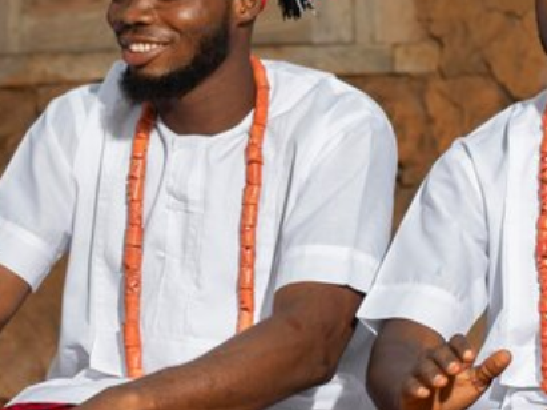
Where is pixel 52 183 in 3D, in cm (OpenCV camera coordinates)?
(-46, -5, 901)

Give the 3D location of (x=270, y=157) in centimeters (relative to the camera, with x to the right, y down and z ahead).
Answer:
(-1, -9, 874)

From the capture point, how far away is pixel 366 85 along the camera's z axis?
12634 mm

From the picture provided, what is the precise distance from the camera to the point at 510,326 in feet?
27.2

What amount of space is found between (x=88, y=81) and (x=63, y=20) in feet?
1.41

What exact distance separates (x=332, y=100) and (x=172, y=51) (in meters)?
0.37

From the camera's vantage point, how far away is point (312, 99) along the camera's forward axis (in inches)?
348

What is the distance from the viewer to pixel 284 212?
28.5 ft

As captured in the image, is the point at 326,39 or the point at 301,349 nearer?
the point at 301,349

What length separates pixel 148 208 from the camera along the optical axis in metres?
8.86

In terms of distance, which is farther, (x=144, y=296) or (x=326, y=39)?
(x=326, y=39)

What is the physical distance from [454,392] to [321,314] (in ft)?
3.00

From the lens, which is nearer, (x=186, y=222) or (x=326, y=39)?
(x=186, y=222)

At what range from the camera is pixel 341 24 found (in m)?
12.8

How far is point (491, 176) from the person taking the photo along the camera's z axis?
843 centimetres

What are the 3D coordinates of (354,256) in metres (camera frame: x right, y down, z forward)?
(0.16, 0.10, 8.41)

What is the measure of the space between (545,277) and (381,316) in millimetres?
314

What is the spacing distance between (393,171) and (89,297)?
2.20 feet

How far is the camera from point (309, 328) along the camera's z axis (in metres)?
8.24

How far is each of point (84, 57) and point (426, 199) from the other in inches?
193

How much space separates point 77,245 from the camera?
29.6ft
